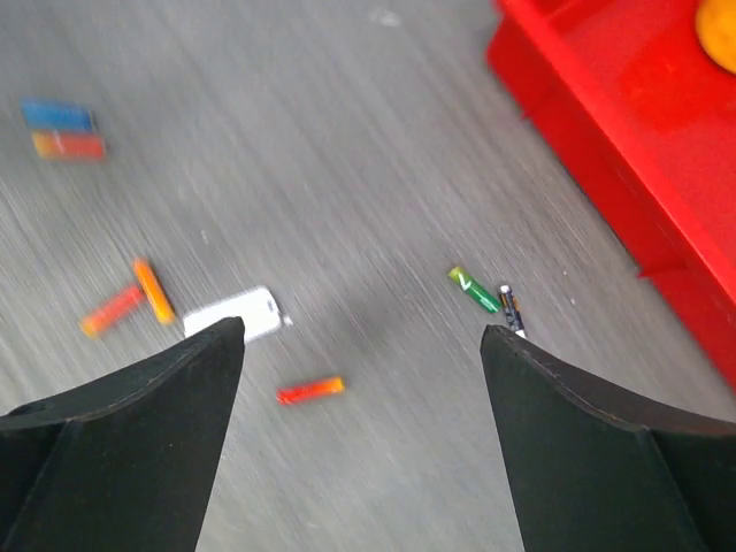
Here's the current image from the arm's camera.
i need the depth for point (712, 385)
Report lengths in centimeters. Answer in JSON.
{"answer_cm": 32.3}

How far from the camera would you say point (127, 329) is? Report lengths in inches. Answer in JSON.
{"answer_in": 11.4}

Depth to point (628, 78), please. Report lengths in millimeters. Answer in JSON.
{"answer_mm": 343}

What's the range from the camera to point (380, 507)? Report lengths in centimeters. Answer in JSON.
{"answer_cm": 29.3}

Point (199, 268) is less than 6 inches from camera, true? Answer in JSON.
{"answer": false}

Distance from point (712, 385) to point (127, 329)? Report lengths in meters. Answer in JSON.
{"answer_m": 0.410}

